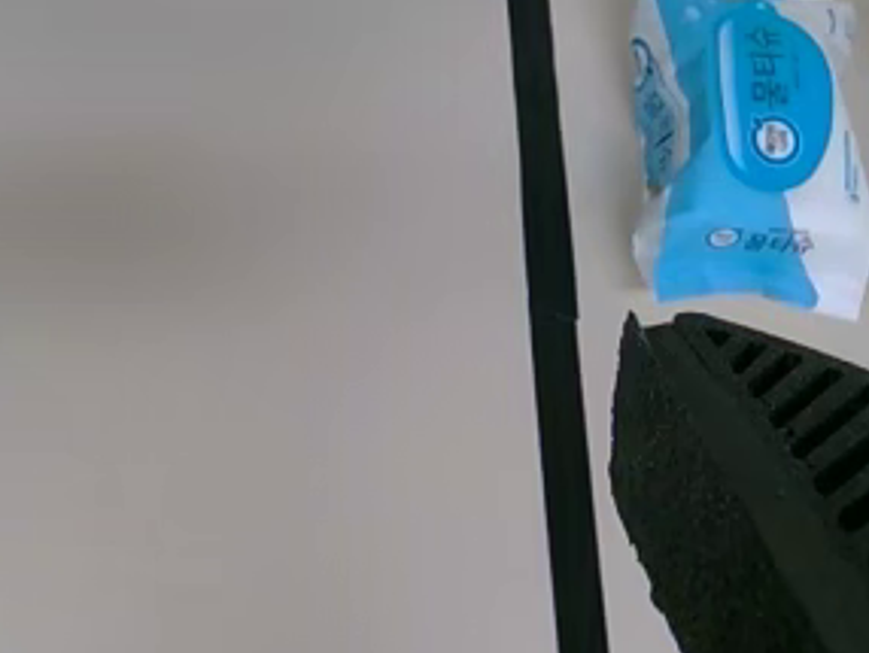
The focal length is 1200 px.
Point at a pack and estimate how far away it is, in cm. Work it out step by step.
Position in the image: (758, 208)
Endpoints: (642, 142), (855, 142)
Size in the image = 855 − 642 = 213 px
Real size ≈ 7.9 cm
Depth = focal length × real size / size in the image = 1200 × 7.9 / 213 = 44.5 cm
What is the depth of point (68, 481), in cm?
43.6
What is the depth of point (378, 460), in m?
0.44
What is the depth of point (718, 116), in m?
0.44
